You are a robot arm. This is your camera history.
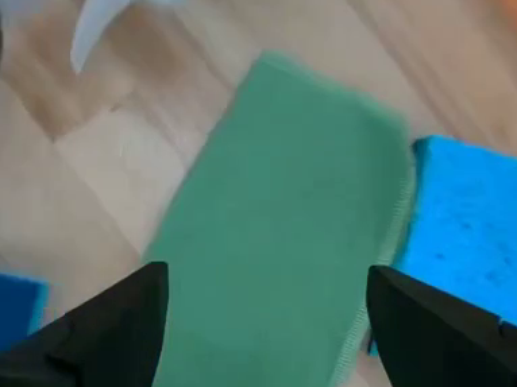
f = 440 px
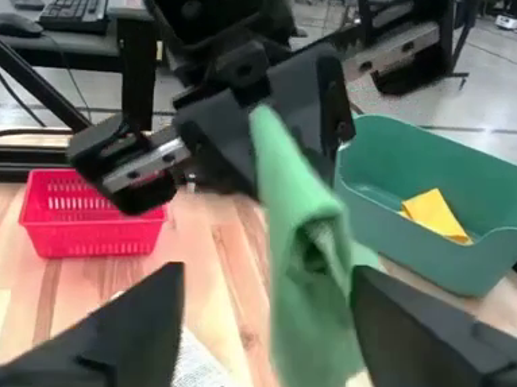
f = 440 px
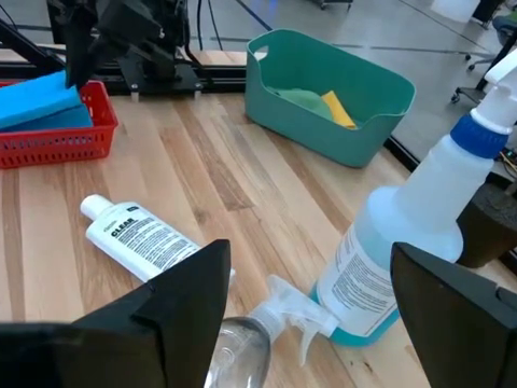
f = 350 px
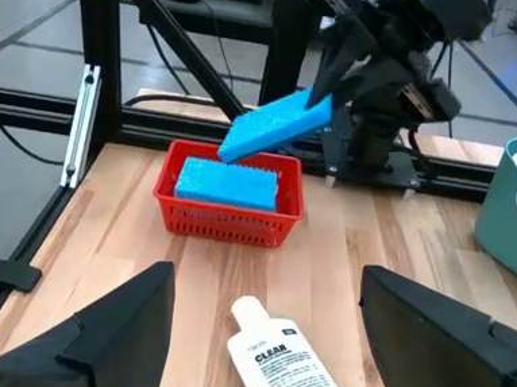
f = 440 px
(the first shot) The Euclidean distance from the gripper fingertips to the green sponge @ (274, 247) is 3.5 inches.
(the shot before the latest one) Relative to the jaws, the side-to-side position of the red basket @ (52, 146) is 11.1 inches to the left.
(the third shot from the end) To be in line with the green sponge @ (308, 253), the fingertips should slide 0.6 inches to the right.
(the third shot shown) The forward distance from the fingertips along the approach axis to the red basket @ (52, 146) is 12.4 inches.
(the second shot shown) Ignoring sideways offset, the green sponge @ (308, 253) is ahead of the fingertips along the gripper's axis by 1.0 inches.
